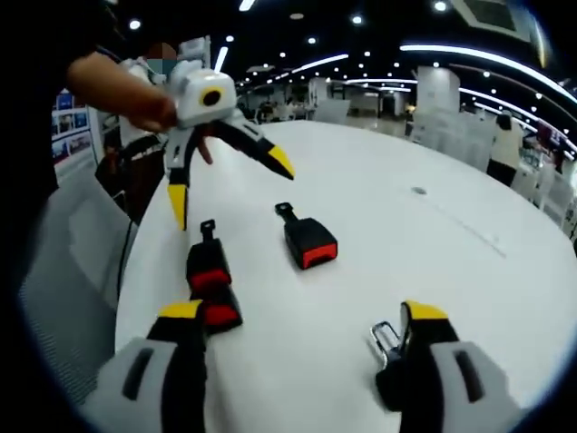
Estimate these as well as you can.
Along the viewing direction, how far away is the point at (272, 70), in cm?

486.3 centimeters

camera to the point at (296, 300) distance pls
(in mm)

185 millimeters

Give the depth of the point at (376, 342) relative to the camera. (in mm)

131 millimeters

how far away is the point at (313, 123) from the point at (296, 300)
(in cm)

154.0 centimeters

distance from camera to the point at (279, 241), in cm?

26.4 centimeters

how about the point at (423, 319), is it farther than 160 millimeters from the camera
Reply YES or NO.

NO

